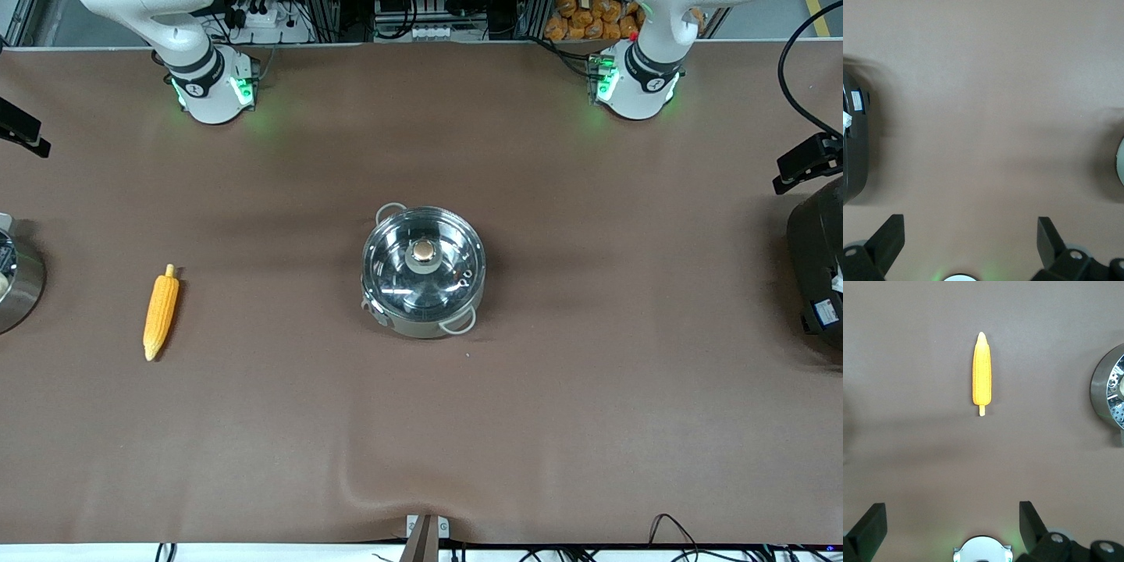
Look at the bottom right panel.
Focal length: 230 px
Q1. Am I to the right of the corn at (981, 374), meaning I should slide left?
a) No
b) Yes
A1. a

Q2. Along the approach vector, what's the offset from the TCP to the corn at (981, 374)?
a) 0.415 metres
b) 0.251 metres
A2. a

